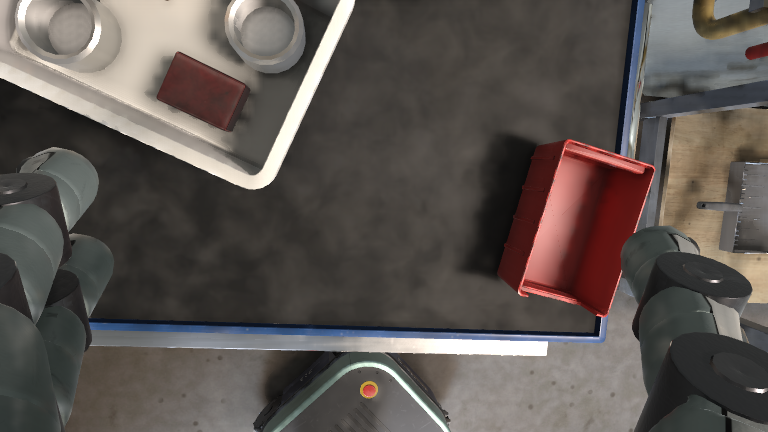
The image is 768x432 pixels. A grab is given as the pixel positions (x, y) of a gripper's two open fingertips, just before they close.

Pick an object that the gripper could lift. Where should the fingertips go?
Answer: [[193, 128], [223, 62]]

